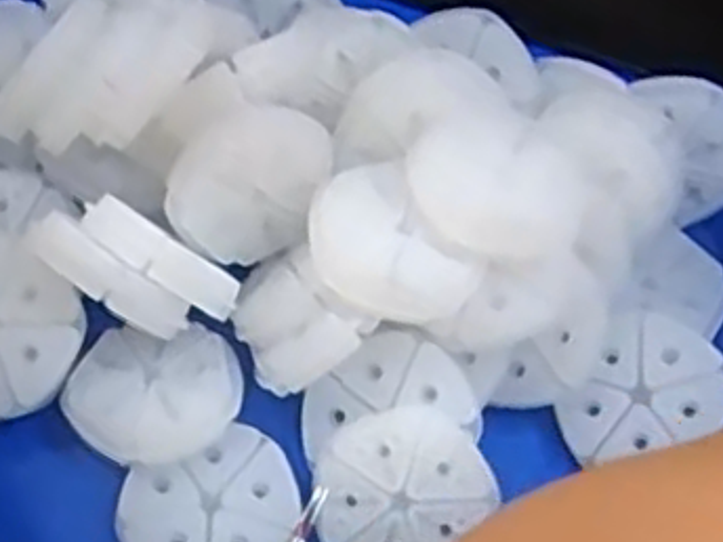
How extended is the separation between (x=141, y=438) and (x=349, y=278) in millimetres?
56

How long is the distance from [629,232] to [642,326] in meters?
0.02

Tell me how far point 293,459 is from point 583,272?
0.07 metres

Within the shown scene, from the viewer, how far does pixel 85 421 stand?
0.26 metres

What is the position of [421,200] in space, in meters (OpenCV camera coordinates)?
(0.012, -0.015, 0.257)

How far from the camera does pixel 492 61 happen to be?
0.29 m

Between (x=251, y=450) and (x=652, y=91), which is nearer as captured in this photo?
(x=251, y=450)

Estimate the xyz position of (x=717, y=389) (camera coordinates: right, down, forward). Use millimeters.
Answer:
(79, 26, 269)

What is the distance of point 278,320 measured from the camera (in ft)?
0.86

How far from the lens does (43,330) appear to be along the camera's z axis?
0.844 feet

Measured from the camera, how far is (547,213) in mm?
257

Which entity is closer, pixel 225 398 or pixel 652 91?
pixel 225 398

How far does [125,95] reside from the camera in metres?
0.25

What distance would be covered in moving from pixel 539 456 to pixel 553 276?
44 millimetres

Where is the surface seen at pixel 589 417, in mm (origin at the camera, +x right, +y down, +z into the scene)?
(52, 33, 275)

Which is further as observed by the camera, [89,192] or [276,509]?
[89,192]

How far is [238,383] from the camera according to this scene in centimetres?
26.2

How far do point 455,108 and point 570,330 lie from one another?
55mm

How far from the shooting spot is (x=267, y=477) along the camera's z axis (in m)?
0.26

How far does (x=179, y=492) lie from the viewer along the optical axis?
256 millimetres

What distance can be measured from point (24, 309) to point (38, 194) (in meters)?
0.04
